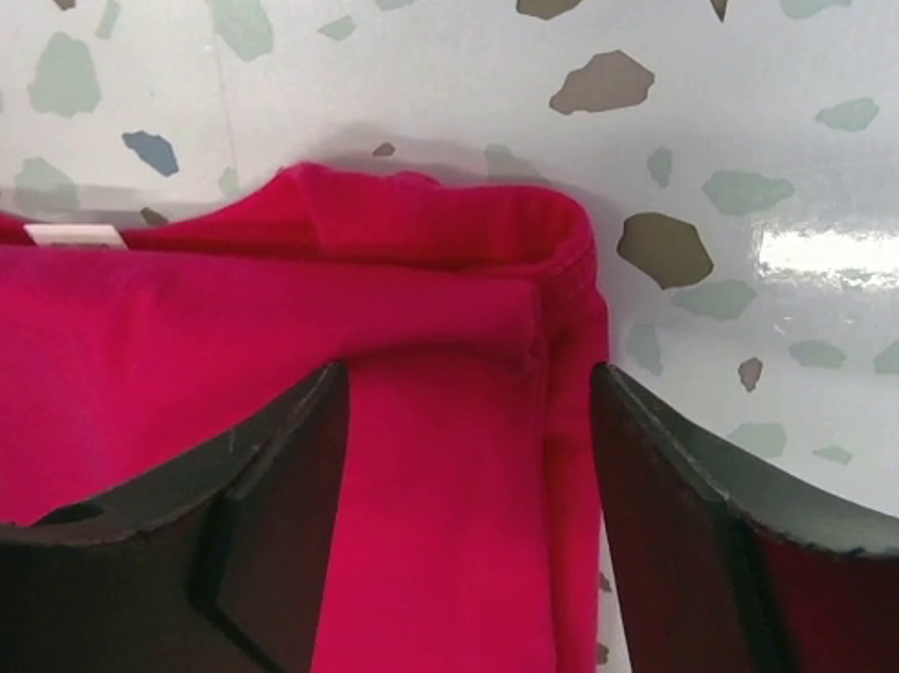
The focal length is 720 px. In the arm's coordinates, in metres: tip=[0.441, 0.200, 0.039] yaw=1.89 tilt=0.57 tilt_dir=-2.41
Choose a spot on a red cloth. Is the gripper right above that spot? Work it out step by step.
Red cloth: at (65, 371)
Where the gripper would land: (478, 358)
Offset right in the image: about -0.099 m
Offset up in the image: about -0.008 m
Image right, in the arm's axes = (cos(yaw), sin(yaw)) = (cos(1.89), sin(1.89)) = (-0.314, 0.949)
Image up, in the arm's axes = (-sin(yaw), cos(yaw)) = (-0.949, -0.314)
Move = offset right * image right + offset up * image up = -0.099 * (-0.314, 0.949) + (-0.008) * (-0.949, -0.314) = (0.039, -0.091) m
Goal = tip + move = (0.441, 0.200) + (0.039, -0.091) = (0.480, 0.109) m
Distance to move = sqrt(0.039^2 + (-0.091)^2) = 0.099 m
Lined up (within 0.02 m)? 0.099 >= 0.02, so no
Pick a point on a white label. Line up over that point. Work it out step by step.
White label: at (44, 233)
Where the gripper would land: (478, 358)
Offset right in the image: about -0.124 m
Offset up in the image: about 0.017 m
Image right, in the arm's axes = (cos(yaw), sin(yaw)) = (cos(1.89), sin(1.89)) = (-0.314, 0.949)
Image up, in the arm's axes = (-sin(yaw), cos(yaw)) = (-0.949, -0.314)
Move = offset right * image right + offset up * image up = -0.124 * (-0.314, 0.949) + 0.017 * (-0.949, -0.314) = (0.023, -0.123) m
Goal = tip + move = (0.441, 0.200) + (0.023, -0.123) = (0.464, 0.077) m
Distance to move = sqrt(0.023^2 + (-0.123)^2) = 0.125 m
Lined up already (within 0.02 m)? 0.125 >= 0.02, so no
